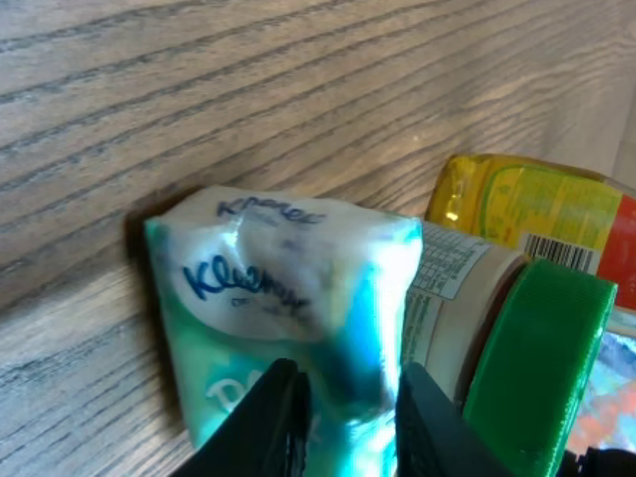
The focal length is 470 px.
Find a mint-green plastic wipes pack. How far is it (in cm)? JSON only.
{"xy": [284, 268], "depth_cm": 8.8}
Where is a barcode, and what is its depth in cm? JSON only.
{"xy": [539, 244], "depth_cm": 19.8}
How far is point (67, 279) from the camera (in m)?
0.092
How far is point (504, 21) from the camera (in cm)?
24.0
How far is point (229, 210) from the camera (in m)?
0.097
